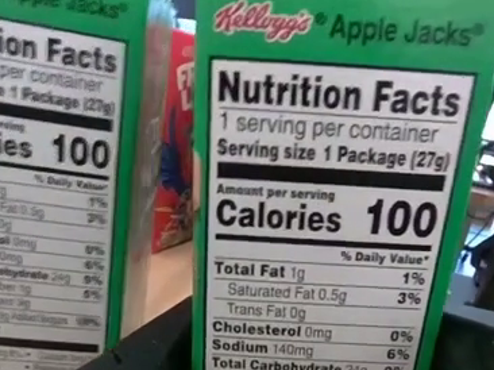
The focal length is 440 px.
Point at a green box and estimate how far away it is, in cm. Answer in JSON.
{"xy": [346, 77], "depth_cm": 5.9}
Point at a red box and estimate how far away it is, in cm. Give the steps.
Location: (172, 219)
Edges: (172, 245), (174, 31)
Apparent size = √((174 − 172)² + (245 − 31)²) = 214 px
Real size ≈ 11.9 cm
Distance from the camera = focal length × real size / apparent size = 440 × 11.9 / 214 = 24.5 cm
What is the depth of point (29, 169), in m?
0.087
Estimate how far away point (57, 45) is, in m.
0.078
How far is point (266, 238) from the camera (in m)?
0.068
